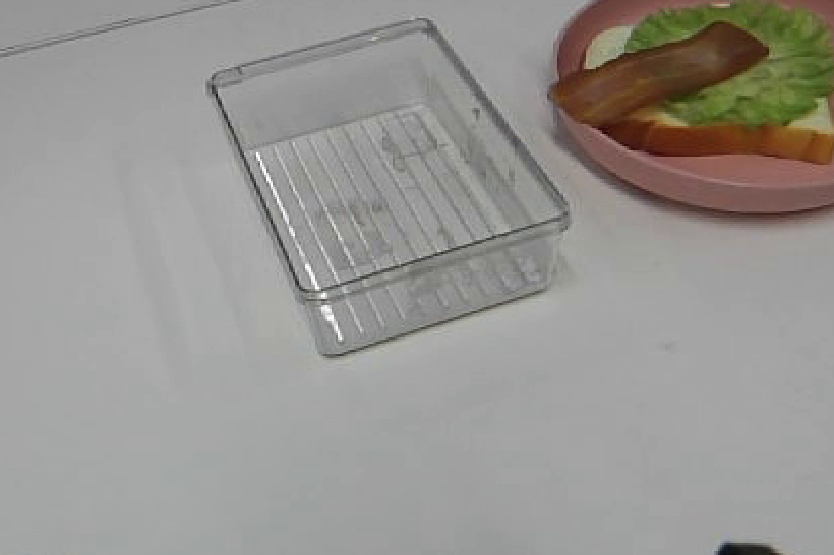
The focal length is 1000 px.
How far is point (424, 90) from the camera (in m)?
0.596
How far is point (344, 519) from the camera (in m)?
0.415
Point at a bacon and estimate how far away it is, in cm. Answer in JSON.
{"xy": [639, 78], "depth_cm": 53.5}
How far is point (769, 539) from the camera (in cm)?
39.6
